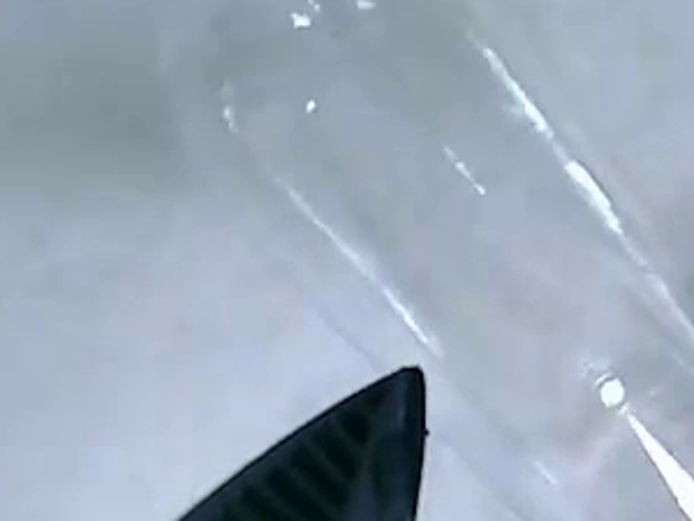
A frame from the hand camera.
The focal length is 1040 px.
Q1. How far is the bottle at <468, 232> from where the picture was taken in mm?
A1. roughly 174mm

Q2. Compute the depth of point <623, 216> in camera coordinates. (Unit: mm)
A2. roughly 178mm

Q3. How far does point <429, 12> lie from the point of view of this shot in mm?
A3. roughly 169mm

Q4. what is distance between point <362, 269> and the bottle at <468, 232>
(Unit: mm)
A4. roughly 19mm

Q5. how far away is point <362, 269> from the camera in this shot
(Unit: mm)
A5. roughly 172mm

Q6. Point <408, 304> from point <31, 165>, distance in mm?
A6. roughly 61mm

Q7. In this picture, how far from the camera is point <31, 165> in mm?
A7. roughly 168mm

